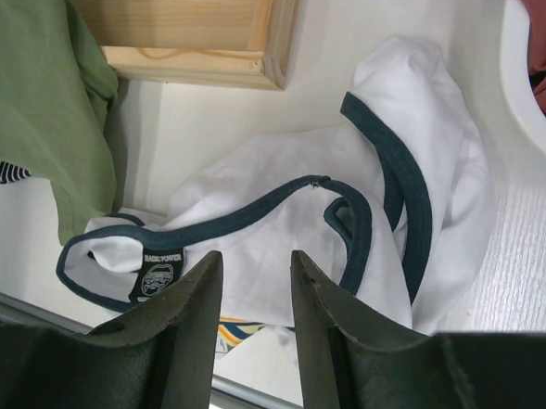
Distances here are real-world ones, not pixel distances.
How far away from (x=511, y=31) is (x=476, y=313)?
18.9 cm

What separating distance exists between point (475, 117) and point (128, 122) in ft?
1.089

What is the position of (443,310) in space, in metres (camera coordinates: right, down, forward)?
(0.117, 0.072, 0.249)

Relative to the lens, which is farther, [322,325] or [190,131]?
[190,131]

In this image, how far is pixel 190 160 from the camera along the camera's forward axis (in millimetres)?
362

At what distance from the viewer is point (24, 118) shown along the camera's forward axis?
13.63 inches

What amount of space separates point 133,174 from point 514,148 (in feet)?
1.143

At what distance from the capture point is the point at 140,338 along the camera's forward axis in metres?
0.063

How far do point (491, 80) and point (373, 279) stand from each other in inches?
6.66

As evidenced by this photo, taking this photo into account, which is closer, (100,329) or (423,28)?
(100,329)

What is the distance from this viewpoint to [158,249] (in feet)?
0.849

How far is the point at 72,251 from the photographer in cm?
29.2

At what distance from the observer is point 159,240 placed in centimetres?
25.8

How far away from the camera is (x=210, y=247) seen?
10.19 inches

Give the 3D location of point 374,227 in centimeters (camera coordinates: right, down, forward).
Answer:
(6.4, 1.5, 23.0)

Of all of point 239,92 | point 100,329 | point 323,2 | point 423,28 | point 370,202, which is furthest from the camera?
point 239,92

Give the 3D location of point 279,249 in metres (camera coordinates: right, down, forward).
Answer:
(0.004, 0.031, 0.256)

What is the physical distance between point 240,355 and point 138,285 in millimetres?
136

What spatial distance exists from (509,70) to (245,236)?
181 mm

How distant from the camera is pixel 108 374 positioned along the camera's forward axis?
4.4cm

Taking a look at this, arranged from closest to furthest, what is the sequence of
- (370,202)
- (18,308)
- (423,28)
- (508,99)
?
1. (508,99)
2. (370,202)
3. (423,28)
4. (18,308)

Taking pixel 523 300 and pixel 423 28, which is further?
pixel 423 28

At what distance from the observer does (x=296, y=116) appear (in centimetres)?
32.0
